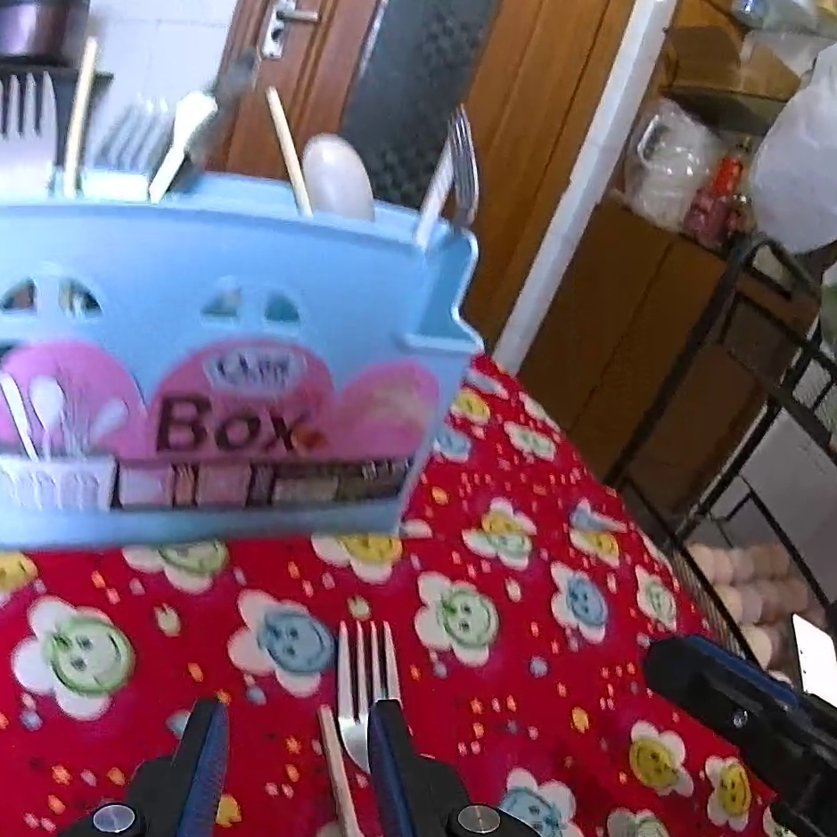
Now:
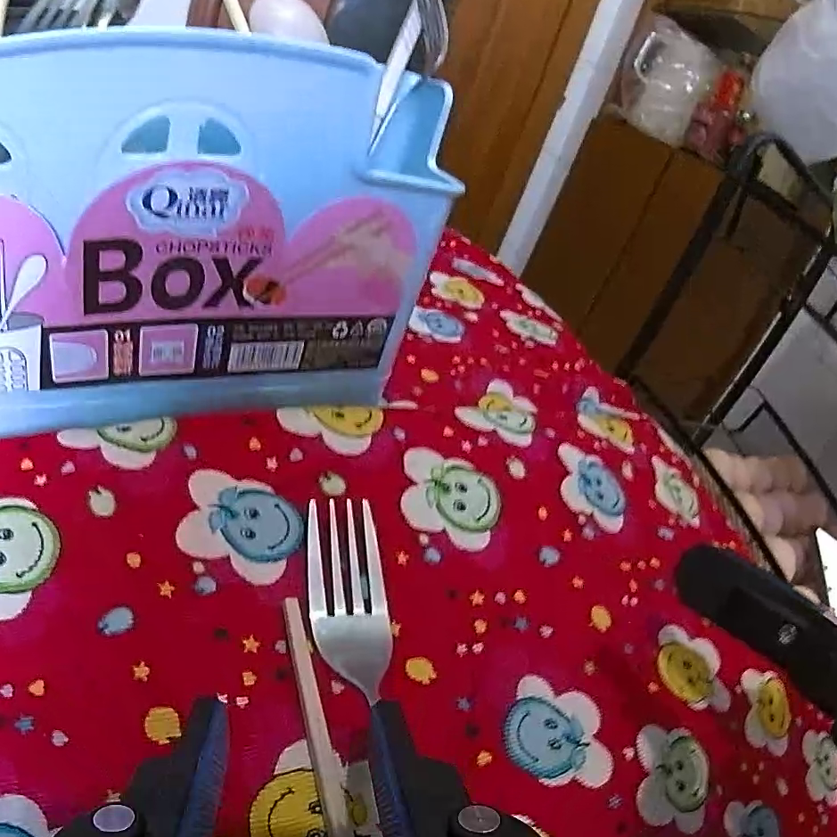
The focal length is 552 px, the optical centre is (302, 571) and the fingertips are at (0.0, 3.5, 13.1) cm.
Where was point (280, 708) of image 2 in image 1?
[318, 797]
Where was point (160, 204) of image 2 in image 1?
[232, 370]
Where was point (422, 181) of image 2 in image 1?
[449, 343]
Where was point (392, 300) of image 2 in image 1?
[415, 444]
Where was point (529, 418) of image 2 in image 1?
[526, 540]
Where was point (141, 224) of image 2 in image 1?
[213, 385]
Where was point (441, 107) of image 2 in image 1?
[468, 260]
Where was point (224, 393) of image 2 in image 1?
[267, 521]
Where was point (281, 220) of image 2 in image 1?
[330, 384]
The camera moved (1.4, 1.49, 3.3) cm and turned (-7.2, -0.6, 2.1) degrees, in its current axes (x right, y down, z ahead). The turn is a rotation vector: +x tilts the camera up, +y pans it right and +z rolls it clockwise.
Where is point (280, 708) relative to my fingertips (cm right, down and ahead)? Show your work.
Match in image 1: (318, 797)
Lens distortion: small
With the camera's turn undone = (318, 797) rotated by (7.2, 0.6, -2.1) degrees = (330, 719)
Parallax in x = 330 - 280 = 50 px
Pixels from centre = 330 - 302 = 28 px
Depth = (focal length · move right - pixels from centre · move ahead) / parallax = (552 · 1.4 - 28 · 3.3) / 50 = (772.8 - 92.4) / 50 = 680.4 / 50 = 13.6 cm
Right of the camera = (x - centre x) · depth / focal length = (280 - 302) · 13.6 / 552 = -0.5 cm
Down from the camera = (y - centre y) · depth / focal length = (708 - 571) · 13.6 / 552 = 3.4 cm
Offset = (right, down, depth) - fingertips = (-0.5, 3.4, 13.6) - (0.0, 3.5, 13.1) = (-0.5, -0.1, 0.5) cm
Between the fingers? maybe
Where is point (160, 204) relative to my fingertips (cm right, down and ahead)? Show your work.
Match in image 1: (232, 370)
Lens distortion: too large to triangulate
Depth ≈ 11.8 cm
Right of the camera ≈ -3.7 cm
Down from the camera ≈ -9.6 cm
Offset = (right, down, depth) - fingertips = (-3.7, -9.6, 11.8) - (0.0, 3.5, 13.1) = (-3.7, -13.1, -1.3) cm
Between the fingers? no
